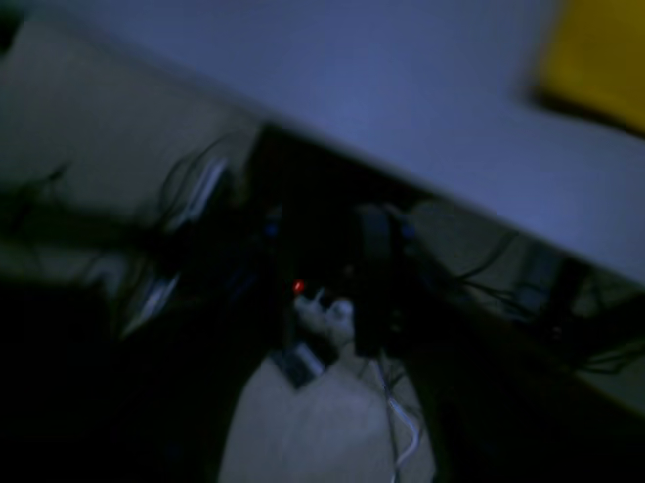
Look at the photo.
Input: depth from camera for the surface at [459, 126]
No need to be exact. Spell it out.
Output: twenty centimetres
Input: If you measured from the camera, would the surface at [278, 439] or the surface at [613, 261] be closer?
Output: the surface at [613, 261]
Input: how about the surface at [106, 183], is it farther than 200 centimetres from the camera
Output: no
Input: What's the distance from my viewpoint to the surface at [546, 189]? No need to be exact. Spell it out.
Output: nineteen centimetres
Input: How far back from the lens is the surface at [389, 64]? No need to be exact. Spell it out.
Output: twenty centimetres
